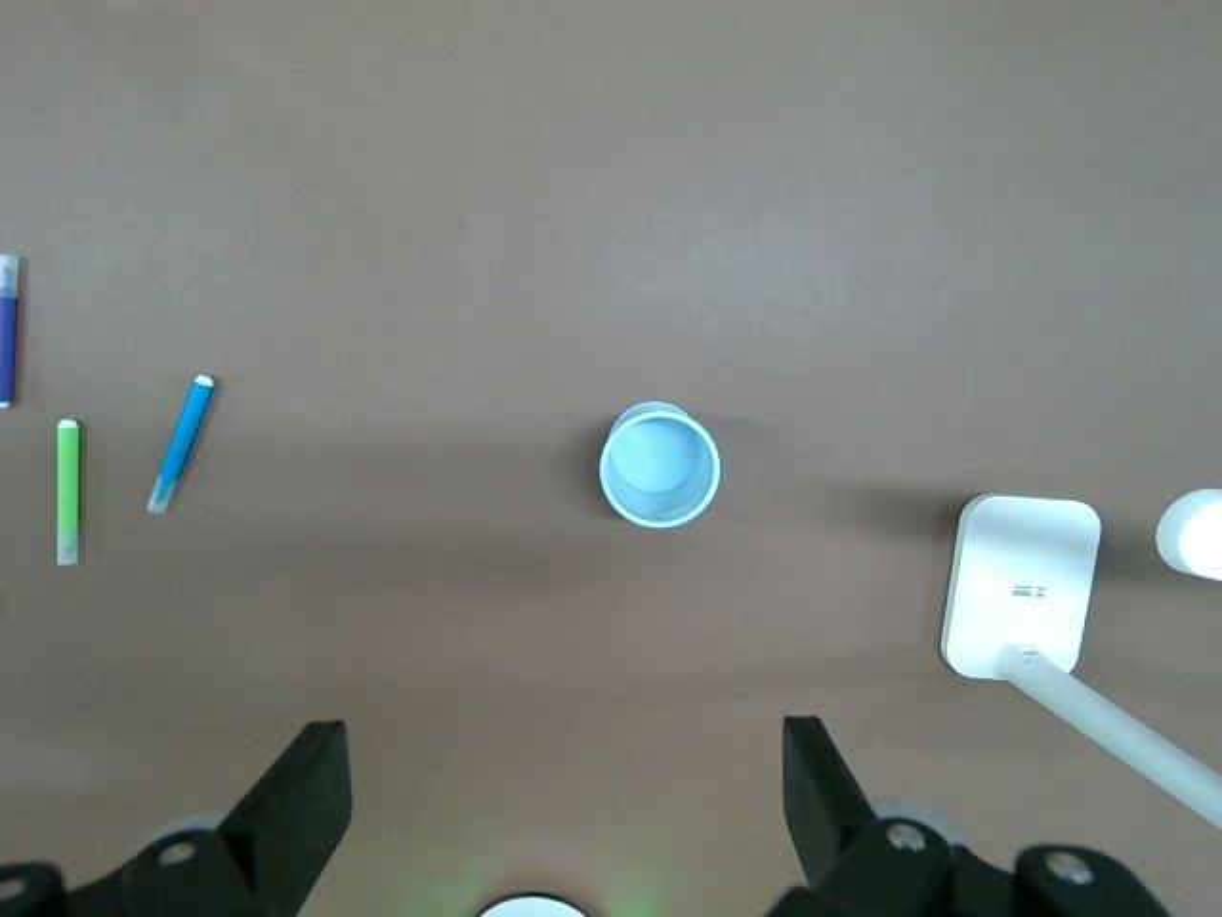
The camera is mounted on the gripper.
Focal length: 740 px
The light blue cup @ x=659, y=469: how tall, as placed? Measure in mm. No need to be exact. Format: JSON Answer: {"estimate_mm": 85}
